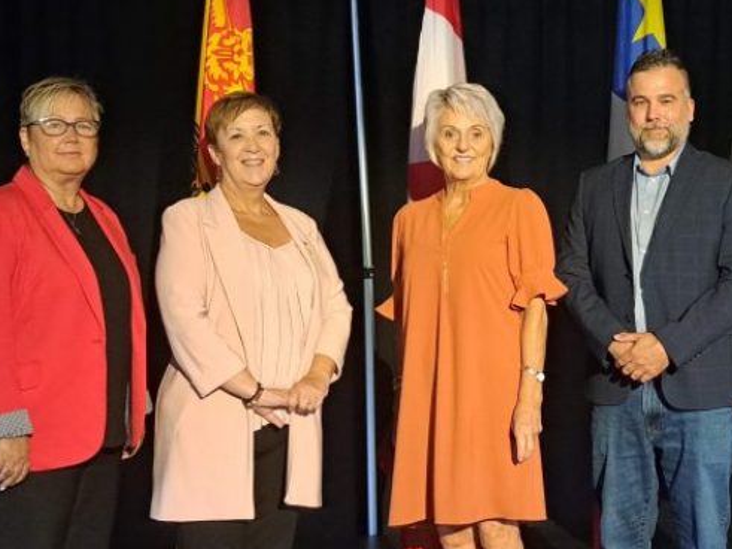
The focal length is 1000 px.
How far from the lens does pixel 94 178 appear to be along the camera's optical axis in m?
4.35

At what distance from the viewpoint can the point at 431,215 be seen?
8.62 feet

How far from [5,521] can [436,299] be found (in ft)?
3.67

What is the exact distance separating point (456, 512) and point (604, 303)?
0.63 m

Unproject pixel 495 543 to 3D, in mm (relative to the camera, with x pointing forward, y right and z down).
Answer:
(2521, 327, 678)

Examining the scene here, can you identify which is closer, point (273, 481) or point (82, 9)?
point (273, 481)

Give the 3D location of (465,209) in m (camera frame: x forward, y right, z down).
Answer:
(2.57, 0.26, -0.17)

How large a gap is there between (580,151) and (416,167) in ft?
5.35

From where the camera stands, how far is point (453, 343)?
250 centimetres

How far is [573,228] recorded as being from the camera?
2614mm

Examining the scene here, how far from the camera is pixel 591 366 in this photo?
2.55 metres

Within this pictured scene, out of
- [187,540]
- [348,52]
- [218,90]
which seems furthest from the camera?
[348,52]

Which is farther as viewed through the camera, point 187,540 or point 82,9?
point 82,9

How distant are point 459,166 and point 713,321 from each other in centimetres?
73

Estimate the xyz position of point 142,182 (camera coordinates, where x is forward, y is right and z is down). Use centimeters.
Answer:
(439, -97, -40)

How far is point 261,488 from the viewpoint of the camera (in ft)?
7.94

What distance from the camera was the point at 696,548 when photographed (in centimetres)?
239

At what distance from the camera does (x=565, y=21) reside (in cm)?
483

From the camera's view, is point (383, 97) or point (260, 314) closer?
point (260, 314)

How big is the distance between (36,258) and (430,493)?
111 centimetres

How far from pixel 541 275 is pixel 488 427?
15.7 inches

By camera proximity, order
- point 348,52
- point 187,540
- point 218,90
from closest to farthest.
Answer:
1. point 187,540
2. point 218,90
3. point 348,52

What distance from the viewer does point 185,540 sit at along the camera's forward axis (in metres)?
2.36
